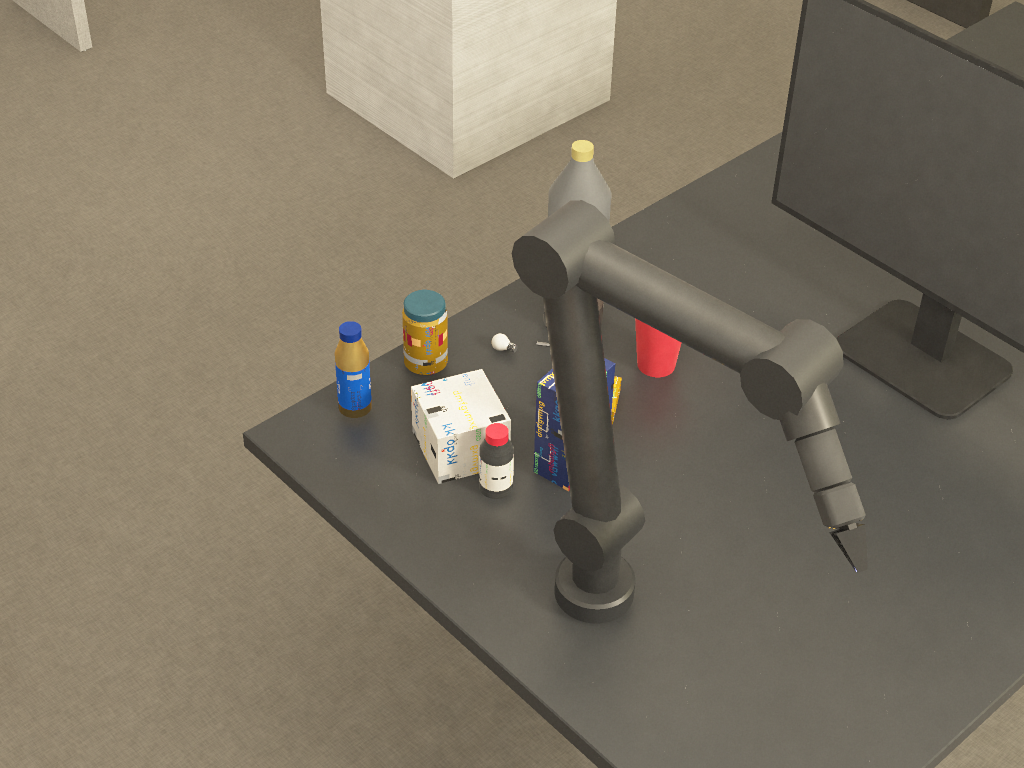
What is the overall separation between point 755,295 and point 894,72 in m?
0.44

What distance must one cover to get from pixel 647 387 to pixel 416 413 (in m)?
0.35

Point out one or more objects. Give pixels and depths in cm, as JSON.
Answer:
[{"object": "bottle", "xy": [352, 372], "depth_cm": 219.4}]

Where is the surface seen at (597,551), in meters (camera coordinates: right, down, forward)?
(0.101, 0.197, 1.897)

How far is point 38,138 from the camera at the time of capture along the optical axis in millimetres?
3939

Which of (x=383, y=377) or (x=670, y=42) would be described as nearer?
(x=383, y=377)

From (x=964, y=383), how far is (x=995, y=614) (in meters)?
0.42

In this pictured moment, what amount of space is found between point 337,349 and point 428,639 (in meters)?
0.81

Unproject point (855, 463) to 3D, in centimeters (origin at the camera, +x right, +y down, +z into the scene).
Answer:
(46.9, 10.9, 220.4)

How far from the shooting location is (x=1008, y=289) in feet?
7.13

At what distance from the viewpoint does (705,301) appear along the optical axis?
5.521 feet

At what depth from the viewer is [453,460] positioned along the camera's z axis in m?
2.14

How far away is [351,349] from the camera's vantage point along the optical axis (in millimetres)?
2176

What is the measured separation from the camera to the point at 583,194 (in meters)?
2.22

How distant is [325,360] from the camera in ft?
11.02

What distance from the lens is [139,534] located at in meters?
2.99

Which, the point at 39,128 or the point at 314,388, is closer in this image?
the point at 314,388

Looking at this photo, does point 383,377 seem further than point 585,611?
Yes
